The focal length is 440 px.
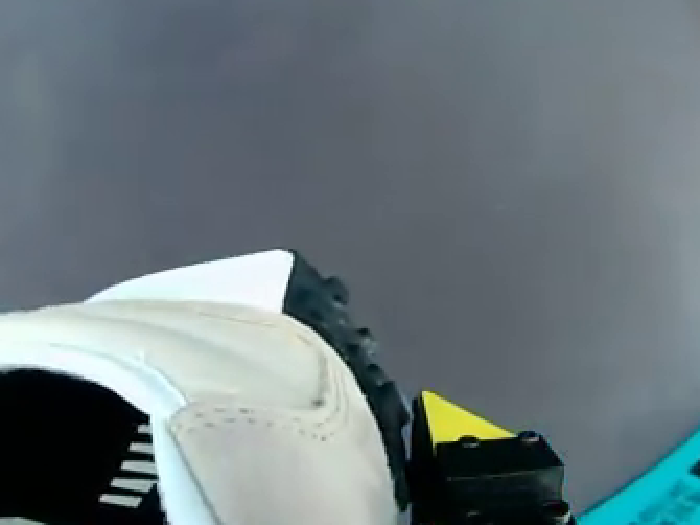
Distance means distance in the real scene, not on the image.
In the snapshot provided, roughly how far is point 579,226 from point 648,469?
0.279 metres

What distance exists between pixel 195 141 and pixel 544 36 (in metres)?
0.313

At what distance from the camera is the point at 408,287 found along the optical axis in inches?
12.32

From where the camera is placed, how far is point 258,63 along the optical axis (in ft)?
0.974

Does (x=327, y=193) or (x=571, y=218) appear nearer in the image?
(x=327, y=193)

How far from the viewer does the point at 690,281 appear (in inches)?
14.26

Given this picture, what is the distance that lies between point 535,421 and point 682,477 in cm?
19.4

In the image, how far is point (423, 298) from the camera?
315 millimetres

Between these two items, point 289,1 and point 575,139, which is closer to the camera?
point 289,1

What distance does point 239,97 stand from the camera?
295 millimetres

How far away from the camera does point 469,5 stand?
32.4 centimetres

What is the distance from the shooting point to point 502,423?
1.062 feet

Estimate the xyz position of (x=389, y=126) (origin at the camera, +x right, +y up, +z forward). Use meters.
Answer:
(0.028, 0.099, 0.312)

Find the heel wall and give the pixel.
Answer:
(281, 469)

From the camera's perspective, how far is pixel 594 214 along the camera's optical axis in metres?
0.340

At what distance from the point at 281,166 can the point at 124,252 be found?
0.417 ft

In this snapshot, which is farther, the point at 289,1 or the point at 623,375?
the point at 623,375

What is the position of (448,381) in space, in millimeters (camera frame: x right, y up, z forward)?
(72, -90, 317)
